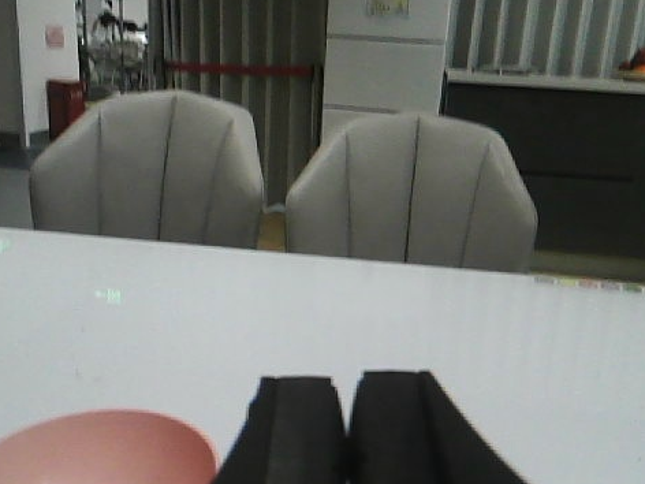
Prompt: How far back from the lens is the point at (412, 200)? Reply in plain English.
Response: I'd say 138.2 centimetres.

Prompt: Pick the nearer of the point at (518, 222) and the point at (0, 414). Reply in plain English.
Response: The point at (0, 414) is in front.

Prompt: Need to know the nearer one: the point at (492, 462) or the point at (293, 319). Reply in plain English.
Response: That's the point at (492, 462).

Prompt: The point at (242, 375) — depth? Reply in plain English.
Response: I'd estimate 60.5 centimetres.

